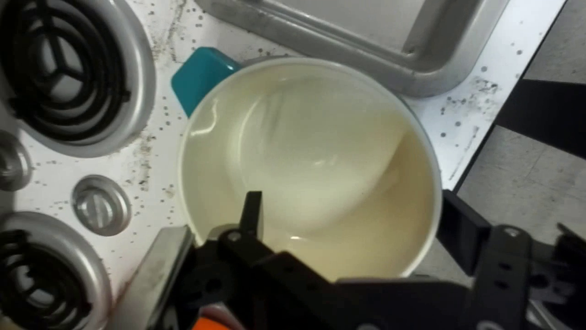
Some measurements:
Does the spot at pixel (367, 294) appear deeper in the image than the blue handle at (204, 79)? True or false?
False
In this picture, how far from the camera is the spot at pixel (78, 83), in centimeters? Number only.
23.6
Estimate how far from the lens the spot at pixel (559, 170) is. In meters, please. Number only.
0.762
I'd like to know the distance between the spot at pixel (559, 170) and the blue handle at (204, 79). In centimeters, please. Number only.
86.4
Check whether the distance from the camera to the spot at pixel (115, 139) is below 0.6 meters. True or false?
True
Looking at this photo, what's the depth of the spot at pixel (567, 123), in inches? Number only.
15.6
